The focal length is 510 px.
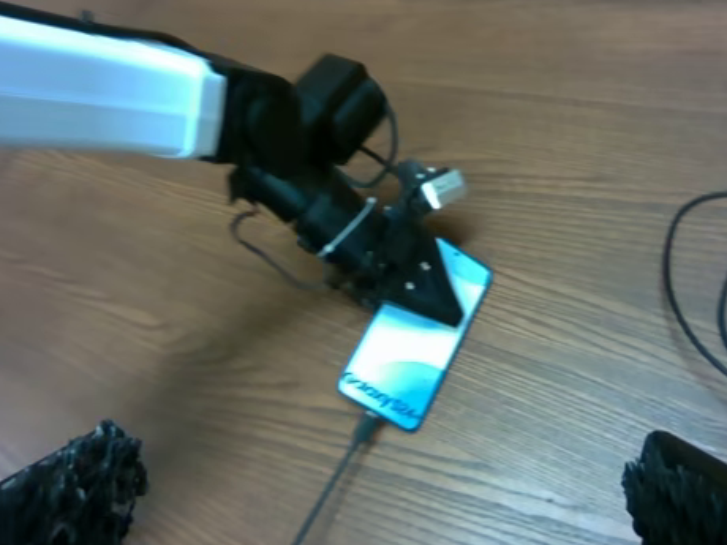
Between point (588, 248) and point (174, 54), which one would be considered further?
point (588, 248)

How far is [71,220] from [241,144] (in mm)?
478

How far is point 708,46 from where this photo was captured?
1.638 ft

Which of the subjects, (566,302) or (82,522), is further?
(566,302)

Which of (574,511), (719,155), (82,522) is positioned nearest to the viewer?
(82,522)

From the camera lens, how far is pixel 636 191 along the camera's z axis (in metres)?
0.450

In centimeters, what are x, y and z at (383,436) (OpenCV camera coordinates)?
(1.7, 13.5, 42.2)

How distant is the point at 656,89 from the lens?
19.50 inches

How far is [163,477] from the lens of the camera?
1.545 feet

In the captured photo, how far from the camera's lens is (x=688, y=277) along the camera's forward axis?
1.310 feet

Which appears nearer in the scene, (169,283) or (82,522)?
(82,522)

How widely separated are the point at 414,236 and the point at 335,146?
0.297ft

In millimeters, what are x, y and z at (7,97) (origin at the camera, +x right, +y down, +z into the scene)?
(-158, -78, 235)

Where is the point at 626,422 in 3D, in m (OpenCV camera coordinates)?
(0.194, 0.111, 0.366)

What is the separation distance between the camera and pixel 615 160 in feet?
1.550

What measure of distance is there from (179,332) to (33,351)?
19.2cm

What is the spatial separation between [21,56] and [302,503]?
13.88 inches

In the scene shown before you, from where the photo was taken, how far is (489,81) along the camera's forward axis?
575mm

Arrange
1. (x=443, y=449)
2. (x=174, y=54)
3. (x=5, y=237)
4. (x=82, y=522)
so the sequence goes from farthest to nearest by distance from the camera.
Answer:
1. (x=5, y=237)
2. (x=443, y=449)
3. (x=174, y=54)
4. (x=82, y=522)

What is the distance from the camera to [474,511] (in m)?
0.373

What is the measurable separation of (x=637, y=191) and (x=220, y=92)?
365mm

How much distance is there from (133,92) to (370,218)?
0.179m

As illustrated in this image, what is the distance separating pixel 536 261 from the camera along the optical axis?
0.451m
